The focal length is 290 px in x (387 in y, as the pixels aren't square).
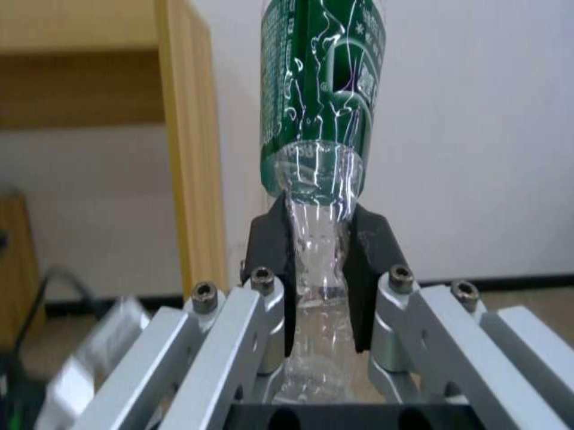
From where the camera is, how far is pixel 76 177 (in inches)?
38.04

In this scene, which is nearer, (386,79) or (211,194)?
(211,194)

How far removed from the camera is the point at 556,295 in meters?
1.19

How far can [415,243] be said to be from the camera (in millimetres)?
1152

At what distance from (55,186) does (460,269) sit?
1522mm

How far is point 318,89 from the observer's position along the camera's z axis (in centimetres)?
11.7

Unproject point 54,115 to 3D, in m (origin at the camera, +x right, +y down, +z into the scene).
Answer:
(-0.690, -0.215, 0.836)

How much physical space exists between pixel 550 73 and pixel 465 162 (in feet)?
1.16

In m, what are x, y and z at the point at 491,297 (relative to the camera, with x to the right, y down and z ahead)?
(0.799, 0.249, 1.156)

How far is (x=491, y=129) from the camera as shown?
1068 millimetres

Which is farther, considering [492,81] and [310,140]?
[492,81]

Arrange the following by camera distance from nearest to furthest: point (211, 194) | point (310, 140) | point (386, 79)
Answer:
point (310, 140) < point (211, 194) < point (386, 79)

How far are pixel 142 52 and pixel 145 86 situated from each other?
0.679 ft

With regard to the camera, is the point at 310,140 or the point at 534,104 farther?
the point at 534,104

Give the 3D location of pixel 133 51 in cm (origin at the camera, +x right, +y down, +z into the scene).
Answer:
(-31.7, -24.7, 58.0)

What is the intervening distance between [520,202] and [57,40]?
1.48m

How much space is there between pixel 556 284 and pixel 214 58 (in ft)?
4.91

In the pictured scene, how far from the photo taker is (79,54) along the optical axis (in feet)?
1.94

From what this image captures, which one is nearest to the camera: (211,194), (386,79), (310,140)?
(310,140)

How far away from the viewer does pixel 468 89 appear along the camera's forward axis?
3.381 ft

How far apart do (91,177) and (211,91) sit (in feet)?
1.68

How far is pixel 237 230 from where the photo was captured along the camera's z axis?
1.04m

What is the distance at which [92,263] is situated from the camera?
1.04m
